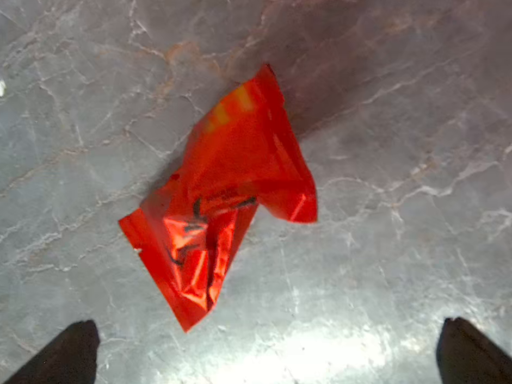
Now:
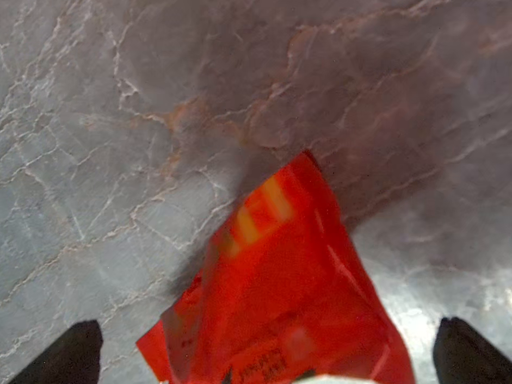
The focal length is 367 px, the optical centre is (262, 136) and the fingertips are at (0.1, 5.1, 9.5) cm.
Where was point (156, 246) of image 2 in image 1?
[142, 153]
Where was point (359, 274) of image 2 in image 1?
[292, 153]
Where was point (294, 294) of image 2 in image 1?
[248, 159]
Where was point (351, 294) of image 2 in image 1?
[286, 162]
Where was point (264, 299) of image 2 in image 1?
[227, 160]
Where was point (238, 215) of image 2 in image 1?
[215, 108]
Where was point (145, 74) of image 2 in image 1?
[153, 19]
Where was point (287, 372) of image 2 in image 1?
[238, 199]
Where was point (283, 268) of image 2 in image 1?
[242, 142]
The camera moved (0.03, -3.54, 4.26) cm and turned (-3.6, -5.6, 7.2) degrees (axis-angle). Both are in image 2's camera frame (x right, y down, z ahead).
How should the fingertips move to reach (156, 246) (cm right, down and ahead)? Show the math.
In image 1: (142, 153)
Lens distortion: small
With the camera's turn undone = (142, 153) rotated by (3.6, 5.6, -7.2) degrees = (182, 142)
Shift in y = 142 - 246 = -104 px
Pixels from centre = 142 - 136 = 6 px
Depth = (focal length * move down - pixels from centre * move ahead) / shift = (367 * (-3.54) - 6 * 4.26) / (-104) = (-1299.18 - 25.56) / (-104) = -1324.74 / (-104) = 12.7 cm
Right of the camera ≈ -3.7 cm
Down from the camera ≈ 3.6 cm
Offset = (right, down, depth) - fingertips = (-3.7, 3.6, 12.7) - (0.1, 5.1, 9.5) = (-3.8, -1.5, 3.2) cm
Between the fingers? no
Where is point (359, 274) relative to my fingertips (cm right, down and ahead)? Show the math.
In image 1: (292, 153)
Lens distortion: small
With the camera's turn undone = (292, 153) rotated by (3.6, 5.6, -7.2) degrees = (329, 124)
Shift in y = 124 - 274 = -150 px
Pixels from centre = 124 - 136 = -12 px
Depth = (focal length * move down - pixels from centre * move ahead) / shift = (367 * (-3.54) - (-12) * 4.26) / (-150) = (-1299.18 - (-51.12)) / (-150) = -1248.06 / (-150) = 8.3 cm
Right of the camera ≈ 2.2 cm
Down from the camera ≈ 2.9 cm
Offset = (right, down, depth) - fingertips = (2.2, 2.9, 8.3) - (0.1, 5.1, 9.5) = (2.1, -2.2, -1.2) cm
Between the fingers? no
